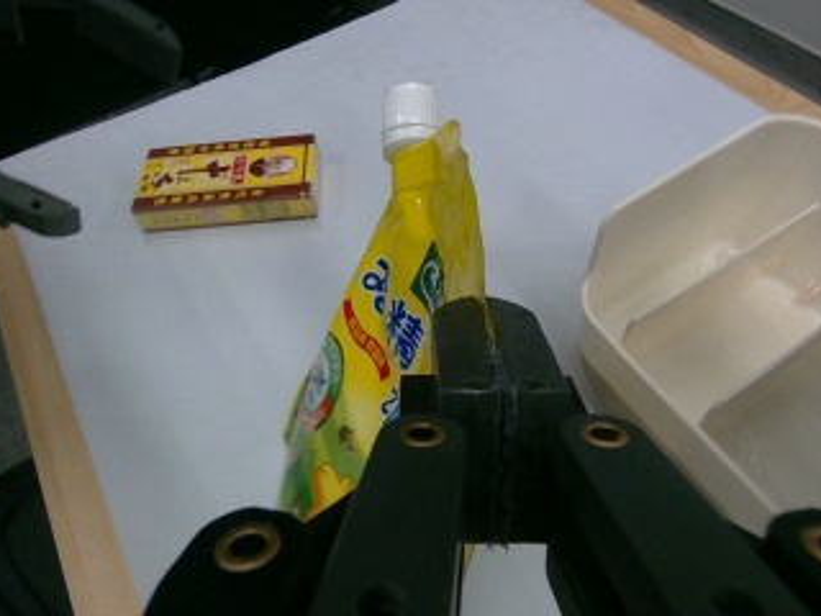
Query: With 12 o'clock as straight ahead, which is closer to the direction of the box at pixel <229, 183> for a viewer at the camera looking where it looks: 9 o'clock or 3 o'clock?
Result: 9 o'clock
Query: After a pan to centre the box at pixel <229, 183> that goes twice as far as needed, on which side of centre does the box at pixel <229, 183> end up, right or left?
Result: right
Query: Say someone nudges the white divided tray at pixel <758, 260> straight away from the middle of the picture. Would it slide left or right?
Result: right
